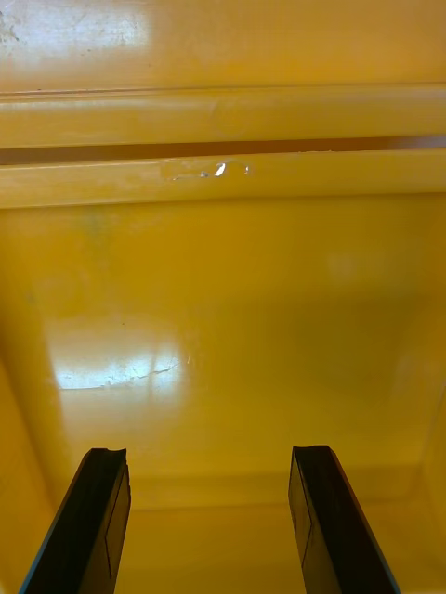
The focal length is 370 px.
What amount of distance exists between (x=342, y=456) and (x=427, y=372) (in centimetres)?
9.3

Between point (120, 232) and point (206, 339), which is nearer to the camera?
point (120, 232)

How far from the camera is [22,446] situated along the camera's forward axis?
0.259 metres

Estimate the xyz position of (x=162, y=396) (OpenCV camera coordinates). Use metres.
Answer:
(-0.036, 0.075, 0.253)

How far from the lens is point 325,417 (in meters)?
0.264

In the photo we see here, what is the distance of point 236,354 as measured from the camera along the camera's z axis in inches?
9.38

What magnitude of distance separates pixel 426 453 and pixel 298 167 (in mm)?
268

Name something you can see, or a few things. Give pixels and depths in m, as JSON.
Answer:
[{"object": "bin", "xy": [224, 278], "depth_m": 0.215}]

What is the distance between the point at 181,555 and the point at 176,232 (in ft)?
0.822

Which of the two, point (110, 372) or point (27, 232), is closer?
point (27, 232)

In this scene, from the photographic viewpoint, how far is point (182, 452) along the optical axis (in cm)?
27.7

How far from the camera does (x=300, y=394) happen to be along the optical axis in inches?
9.99

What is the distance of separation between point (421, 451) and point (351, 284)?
0.164 metres

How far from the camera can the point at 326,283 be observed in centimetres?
21.7

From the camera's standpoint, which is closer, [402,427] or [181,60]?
[181,60]

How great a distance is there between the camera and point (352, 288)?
219mm

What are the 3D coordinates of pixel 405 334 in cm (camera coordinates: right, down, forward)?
(12.3, 3.0, 23.4)

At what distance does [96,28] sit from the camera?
0.161 metres
